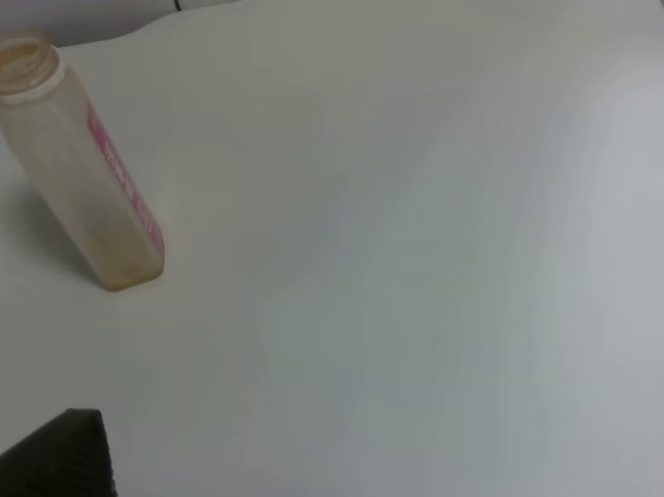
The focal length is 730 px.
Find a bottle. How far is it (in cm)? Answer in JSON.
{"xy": [54, 132], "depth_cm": 34.0}
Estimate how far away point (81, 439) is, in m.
0.107
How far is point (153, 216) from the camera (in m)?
0.439
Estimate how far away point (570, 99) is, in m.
0.520
